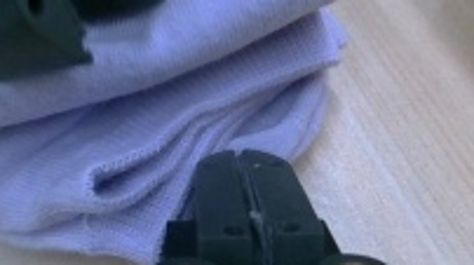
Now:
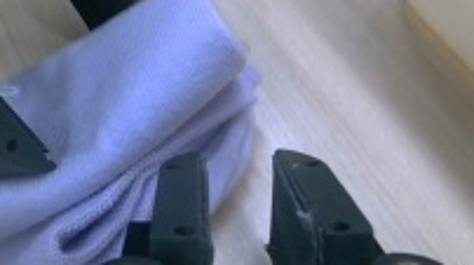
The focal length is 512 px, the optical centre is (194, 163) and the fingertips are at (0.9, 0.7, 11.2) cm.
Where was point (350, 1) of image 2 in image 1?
out of view
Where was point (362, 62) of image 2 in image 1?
[450, 26]
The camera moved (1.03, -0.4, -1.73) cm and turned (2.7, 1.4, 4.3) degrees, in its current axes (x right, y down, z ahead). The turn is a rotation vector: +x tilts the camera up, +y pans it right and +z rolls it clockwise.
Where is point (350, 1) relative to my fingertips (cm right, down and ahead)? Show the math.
In image 1: out of view, so can't triangulate
Depth ~ 16.5 cm
Right of the camera = (x - centre x) * depth / focal length = (350 - 194) * 16.5 / 512 = 5.0 cm
Down from the camera = (y - centre y) * depth / focal length = (1 - 163) * 16.5 / 512 = -5.2 cm
From the fingertips = (right, down, depth) - fingertips = (5.0, -5.2, 16.5) - (0.9, 0.7, 11.2) = (4.1, -5.9, 5.3) cm
Would closing now pinch that exact spot? no
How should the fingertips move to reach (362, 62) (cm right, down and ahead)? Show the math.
In image 1: (450, 26)
Lens distortion: small
Without the rotation = (450, 26) rotated by (-2.7, -1.4, -4.3) degrees = (422, 35)
Disparity in x = 422 - 362 = 60 px
Pixels from centre = 422 - 194 = 228 px
Depth = (focal length * move right - pixels from centre * move ahead) / disparity = (512 * 1.03 - 228 * (-1.73)) / 60 = (527.36 - (-394.44)) / 60 = 921.8 / 60 = 15.4 cm
Right of the camera = (x - centre x) * depth / focal length = (362 - 194) * 15.4 / 512 = 5.1 cm
Down from the camera = (y - centre y) * depth / focal length = (62 - 163) * 15.4 / 512 = -3.0 cm
From the fingertips = (right, down, depth) - fingertips = (5.1, -3.0, 15.4) - (0.9, 0.7, 11.2) = (4.2, -3.7, 4.2) cm
Would closing now pinch that exact spot? no
